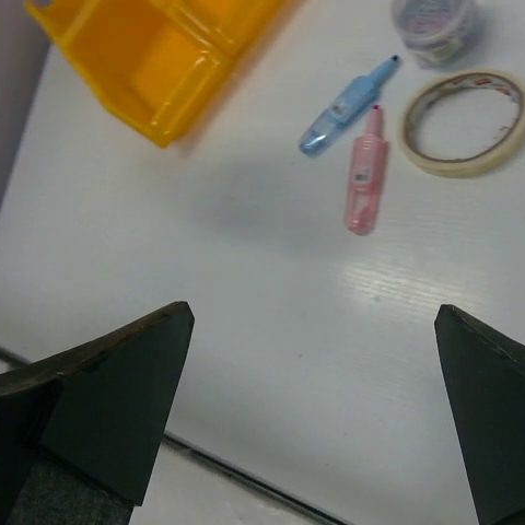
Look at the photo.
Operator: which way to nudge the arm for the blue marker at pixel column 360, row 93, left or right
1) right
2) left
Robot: 1
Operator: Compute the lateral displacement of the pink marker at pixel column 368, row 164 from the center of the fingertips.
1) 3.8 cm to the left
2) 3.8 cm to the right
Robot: 2
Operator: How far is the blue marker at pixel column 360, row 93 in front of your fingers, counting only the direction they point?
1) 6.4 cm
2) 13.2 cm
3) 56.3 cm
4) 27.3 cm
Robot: 4
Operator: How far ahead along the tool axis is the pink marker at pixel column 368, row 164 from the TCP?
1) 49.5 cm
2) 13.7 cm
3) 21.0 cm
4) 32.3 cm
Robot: 3
